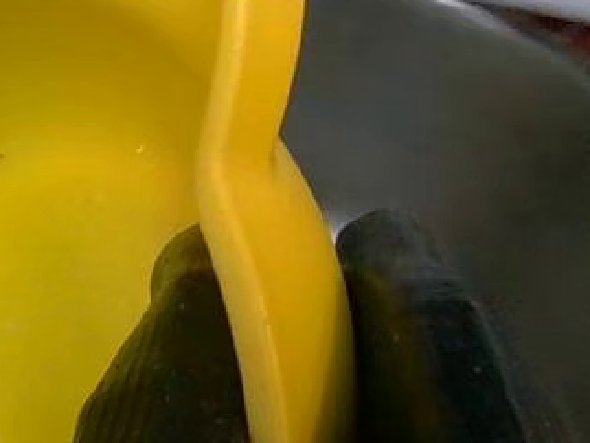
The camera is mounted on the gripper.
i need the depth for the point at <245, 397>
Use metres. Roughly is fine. Maybe 0.06 m.
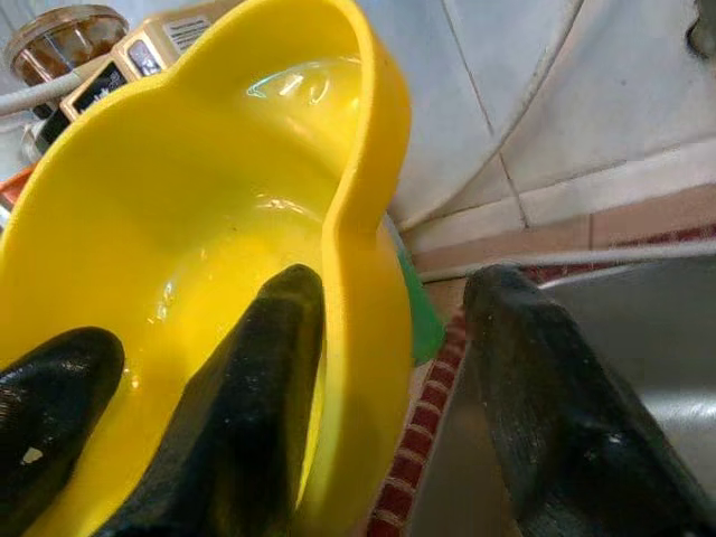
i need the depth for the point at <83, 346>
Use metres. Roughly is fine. Maybe 0.13 m.
